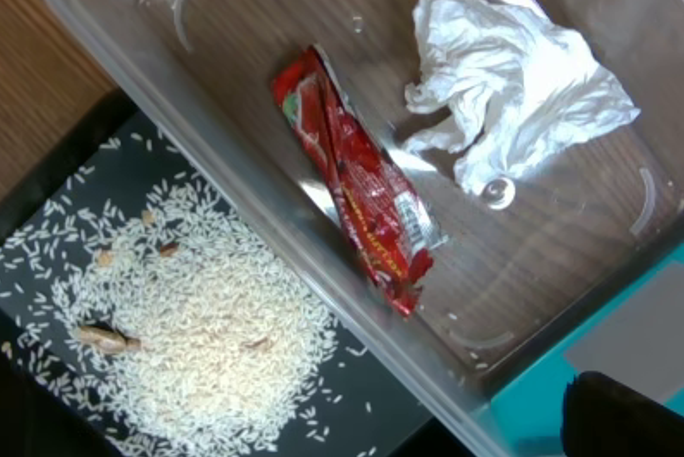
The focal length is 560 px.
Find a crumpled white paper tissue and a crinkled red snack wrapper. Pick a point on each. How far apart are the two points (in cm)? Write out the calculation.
Crumpled white paper tissue: at (503, 81), depth ~ 24.4 cm
Crinkled red snack wrapper: at (360, 187), depth ~ 28.5 cm
Difference in the image plane ~ 7.4 cm
Depth difference = 28.5 - 24.4 = 4.1 cm
Straight-line distance = sqrt(difference in the image plane**2 + depth difference**2) = sqrt(7.4**2 + 4.1**2) = 8.5 cm
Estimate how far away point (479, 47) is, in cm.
24.3
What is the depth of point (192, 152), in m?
0.207
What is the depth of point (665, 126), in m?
0.308
